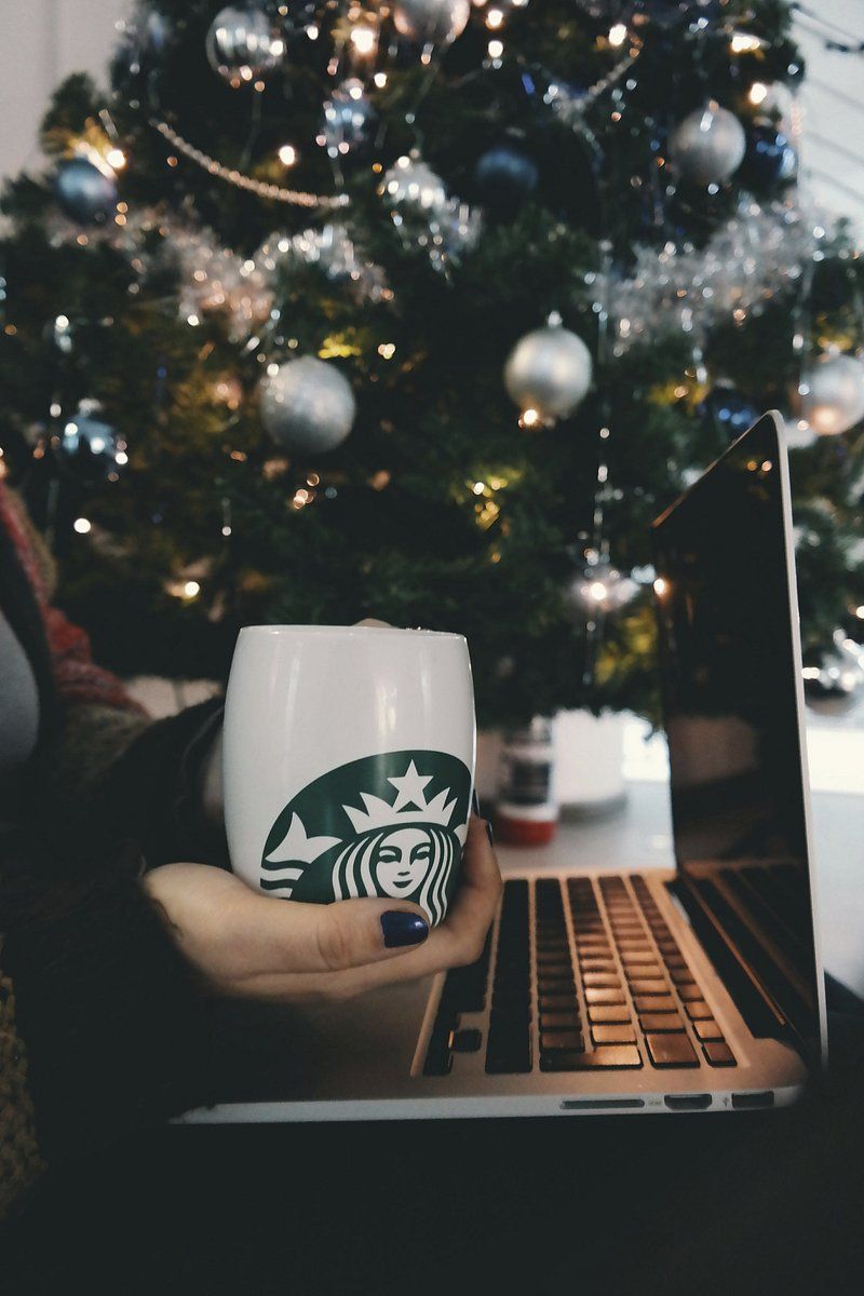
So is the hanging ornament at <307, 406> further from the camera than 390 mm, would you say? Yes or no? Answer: Yes
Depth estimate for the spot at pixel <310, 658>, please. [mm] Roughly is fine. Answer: 257 mm
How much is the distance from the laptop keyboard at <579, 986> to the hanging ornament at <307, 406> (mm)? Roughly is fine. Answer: 487 mm
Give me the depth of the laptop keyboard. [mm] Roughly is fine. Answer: 351 mm
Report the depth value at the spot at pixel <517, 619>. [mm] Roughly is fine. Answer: 698 mm
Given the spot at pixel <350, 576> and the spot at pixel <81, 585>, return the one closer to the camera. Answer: The spot at pixel <350, 576>
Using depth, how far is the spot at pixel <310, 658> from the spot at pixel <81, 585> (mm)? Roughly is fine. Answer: 703 mm
